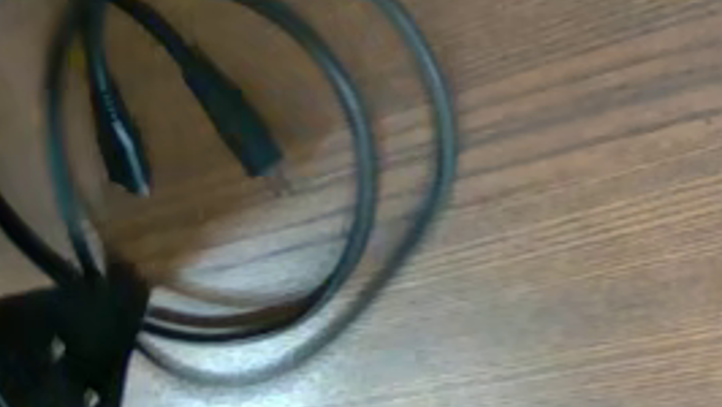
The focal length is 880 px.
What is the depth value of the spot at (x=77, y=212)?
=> The spot at (x=77, y=212) lies at roughly 35.3 cm from the camera.
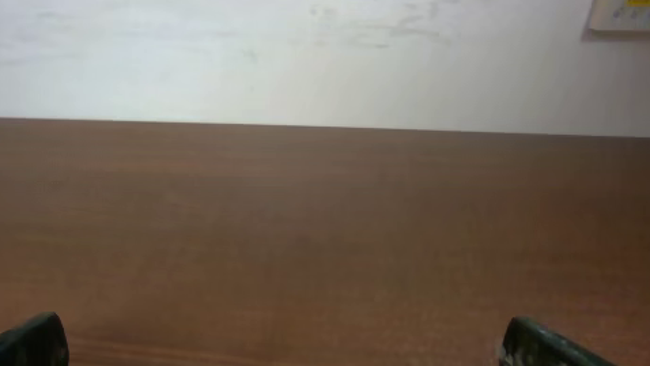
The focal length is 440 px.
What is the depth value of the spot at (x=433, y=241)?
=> The spot at (x=433, y=241) lies at roughly 41.3 cm from the camera.
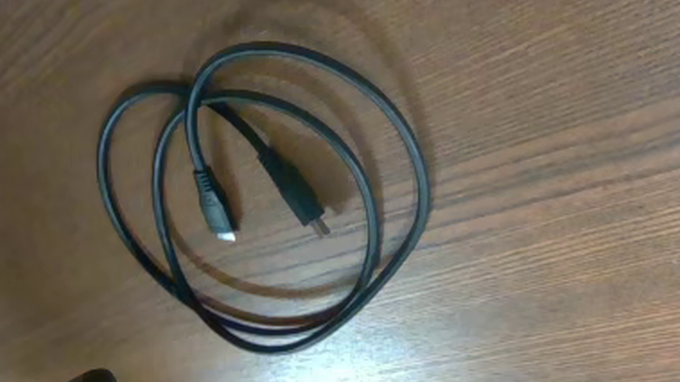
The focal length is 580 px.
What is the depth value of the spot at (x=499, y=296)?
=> The spot at (x=499, y=296) lies at roughly 27.8 cm from the camera.
